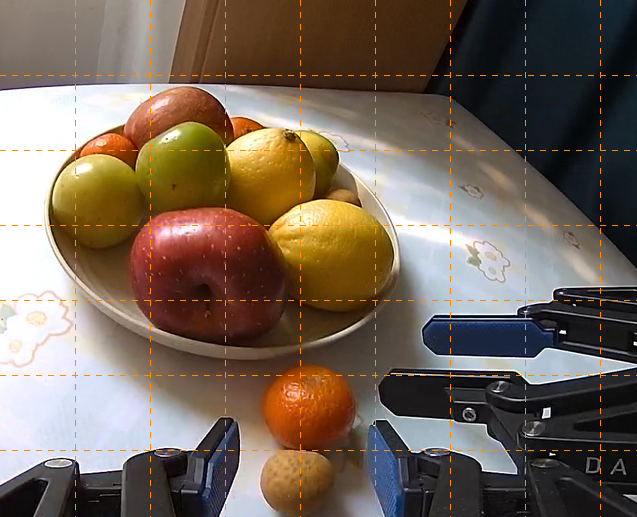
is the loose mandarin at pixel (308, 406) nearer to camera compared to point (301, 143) Yes.
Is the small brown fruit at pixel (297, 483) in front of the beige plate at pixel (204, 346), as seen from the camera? Yes.
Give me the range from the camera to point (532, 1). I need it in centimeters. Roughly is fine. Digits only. 53
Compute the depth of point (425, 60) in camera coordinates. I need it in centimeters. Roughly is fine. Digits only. 59
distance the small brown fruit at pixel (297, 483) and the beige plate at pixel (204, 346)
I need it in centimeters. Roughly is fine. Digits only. 7
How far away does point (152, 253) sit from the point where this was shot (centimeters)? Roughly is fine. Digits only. 19
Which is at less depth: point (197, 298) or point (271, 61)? point (197, 298)
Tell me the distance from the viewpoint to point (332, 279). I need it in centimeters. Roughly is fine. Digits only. 23
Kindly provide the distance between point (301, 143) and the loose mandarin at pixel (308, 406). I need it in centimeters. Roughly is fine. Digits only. 13
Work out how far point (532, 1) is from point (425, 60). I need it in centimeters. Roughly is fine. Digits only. 17
